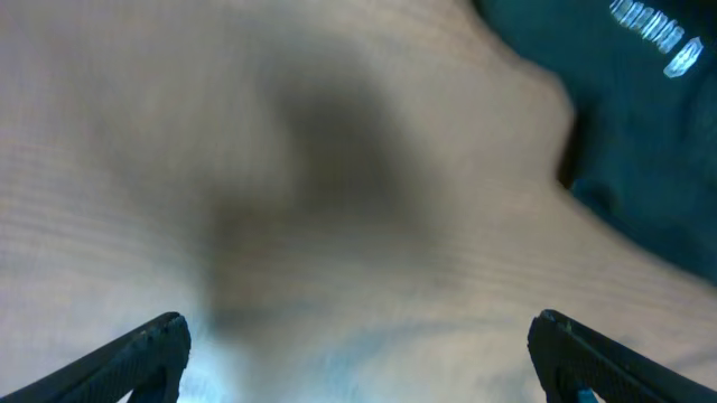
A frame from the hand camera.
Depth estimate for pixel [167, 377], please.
0.088 metres

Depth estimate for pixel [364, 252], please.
0.217 metres

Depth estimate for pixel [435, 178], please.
0.239 metres

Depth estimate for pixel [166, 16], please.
0.222 metres

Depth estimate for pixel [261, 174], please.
0.213 metres

